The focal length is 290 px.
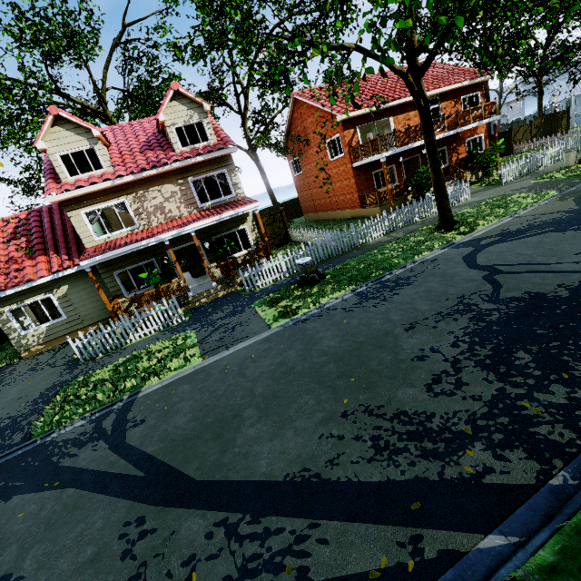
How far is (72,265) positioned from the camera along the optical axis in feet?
45.4

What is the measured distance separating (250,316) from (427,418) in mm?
7065

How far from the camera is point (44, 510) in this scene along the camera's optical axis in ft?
16.8

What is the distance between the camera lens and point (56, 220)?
595 inches

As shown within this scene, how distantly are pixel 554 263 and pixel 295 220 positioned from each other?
27.0 meters

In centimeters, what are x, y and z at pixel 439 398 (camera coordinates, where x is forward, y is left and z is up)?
(472, -243, -176)

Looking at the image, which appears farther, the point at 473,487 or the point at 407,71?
the point at 407,71

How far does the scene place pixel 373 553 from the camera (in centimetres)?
314

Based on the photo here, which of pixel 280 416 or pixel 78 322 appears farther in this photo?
pixel 78 322

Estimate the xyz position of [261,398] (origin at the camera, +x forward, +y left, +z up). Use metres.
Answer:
(6.11, 0.60, -2.28)

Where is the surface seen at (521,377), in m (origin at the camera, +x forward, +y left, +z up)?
(4.63, -3.68, -1.38)

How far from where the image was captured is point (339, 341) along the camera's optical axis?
7.23m

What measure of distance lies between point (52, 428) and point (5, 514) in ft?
8.70

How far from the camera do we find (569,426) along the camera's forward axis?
3.73 meters

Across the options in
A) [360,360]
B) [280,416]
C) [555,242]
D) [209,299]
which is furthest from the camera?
[209,299]

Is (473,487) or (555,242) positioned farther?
(555,242)

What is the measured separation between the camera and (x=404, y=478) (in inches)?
148

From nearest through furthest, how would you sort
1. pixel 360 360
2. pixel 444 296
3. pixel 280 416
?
1. pixel 280 416
2. pixel 360 360
3. pixel 444 296

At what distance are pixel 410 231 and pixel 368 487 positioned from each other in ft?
42.2

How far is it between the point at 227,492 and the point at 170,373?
479 centimetres

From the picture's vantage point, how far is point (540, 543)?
9.26 ft

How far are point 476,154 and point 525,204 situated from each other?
9613 millimetres

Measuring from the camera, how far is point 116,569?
3805mm
